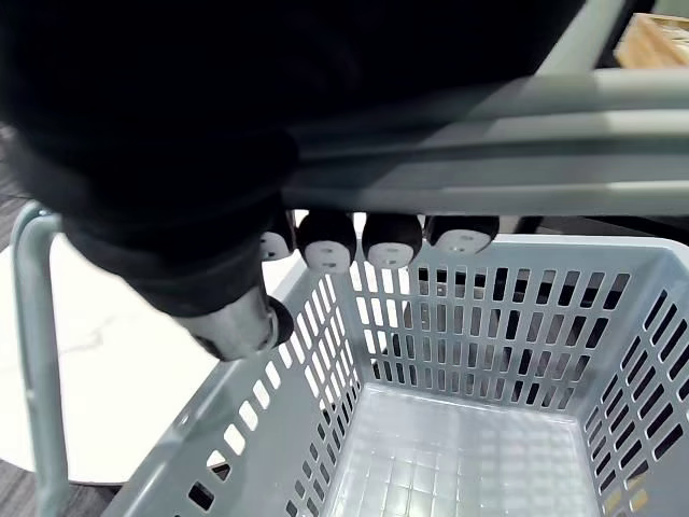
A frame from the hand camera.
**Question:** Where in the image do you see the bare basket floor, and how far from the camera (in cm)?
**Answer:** (452, 451), 30.6 centimeters

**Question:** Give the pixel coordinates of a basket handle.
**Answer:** (484, 150)

